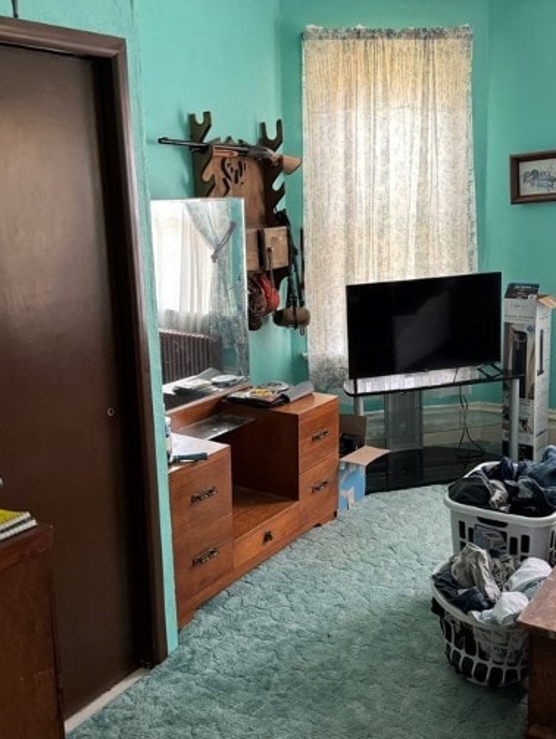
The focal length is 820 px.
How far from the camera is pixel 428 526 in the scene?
3711 millimetres

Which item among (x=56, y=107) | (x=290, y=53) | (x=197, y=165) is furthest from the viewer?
(x=290, y=53)

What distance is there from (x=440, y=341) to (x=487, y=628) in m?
2.06

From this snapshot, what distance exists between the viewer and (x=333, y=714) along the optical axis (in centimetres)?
240

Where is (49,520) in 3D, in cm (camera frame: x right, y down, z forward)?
(-65, 43, 232)

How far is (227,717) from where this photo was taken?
94.5 inches

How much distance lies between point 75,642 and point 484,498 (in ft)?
4.85

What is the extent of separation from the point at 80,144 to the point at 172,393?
1335 millimetres

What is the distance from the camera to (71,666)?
2.42 m

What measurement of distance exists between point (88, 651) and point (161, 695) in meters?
0.26

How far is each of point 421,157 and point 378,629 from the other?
2.64m

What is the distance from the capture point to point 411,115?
4402mm

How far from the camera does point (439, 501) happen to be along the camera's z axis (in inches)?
157

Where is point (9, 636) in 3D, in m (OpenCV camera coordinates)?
(-0.41, 0.41, 1.25)

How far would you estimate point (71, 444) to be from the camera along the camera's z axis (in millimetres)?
2365

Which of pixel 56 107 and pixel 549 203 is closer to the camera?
pixel 56 107

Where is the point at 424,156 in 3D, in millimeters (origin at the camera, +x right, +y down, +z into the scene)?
(798, -1163, 4446)

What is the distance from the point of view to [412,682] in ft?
8.35

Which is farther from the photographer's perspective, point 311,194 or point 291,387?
point 311,194

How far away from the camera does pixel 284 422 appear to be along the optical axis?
352 centimetres

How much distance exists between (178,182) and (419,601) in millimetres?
2011

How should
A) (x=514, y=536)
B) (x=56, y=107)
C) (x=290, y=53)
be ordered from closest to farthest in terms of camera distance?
1. (x=56, y=107)
2. (x=514, y=536)
3. (x=290, y=53)

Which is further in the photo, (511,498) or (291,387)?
(291,387)
